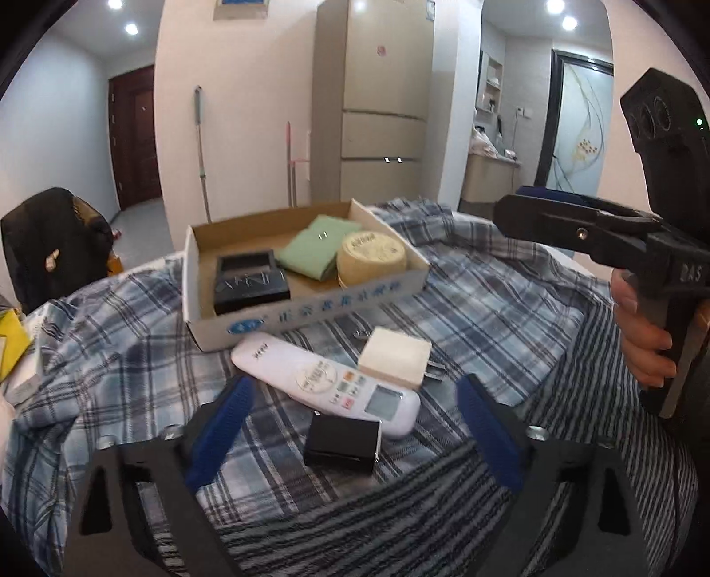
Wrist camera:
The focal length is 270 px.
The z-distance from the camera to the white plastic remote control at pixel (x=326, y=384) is 0.179 m.
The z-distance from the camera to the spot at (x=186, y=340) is 0.215 m.
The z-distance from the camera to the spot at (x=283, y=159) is 1.466 m.
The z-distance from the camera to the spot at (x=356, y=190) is 1.329 m.
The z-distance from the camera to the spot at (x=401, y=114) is 1.160 m.
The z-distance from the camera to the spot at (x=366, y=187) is 1.339 m.
